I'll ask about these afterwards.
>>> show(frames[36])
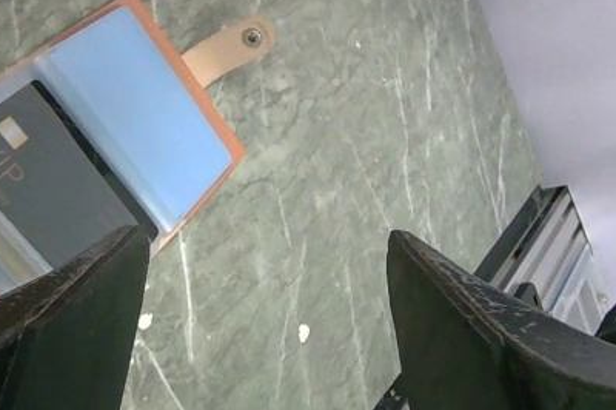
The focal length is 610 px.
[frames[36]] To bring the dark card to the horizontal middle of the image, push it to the right.
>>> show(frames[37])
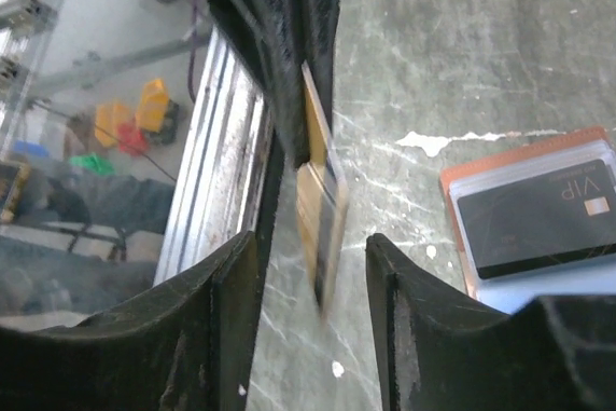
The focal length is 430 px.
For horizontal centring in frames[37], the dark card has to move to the left.
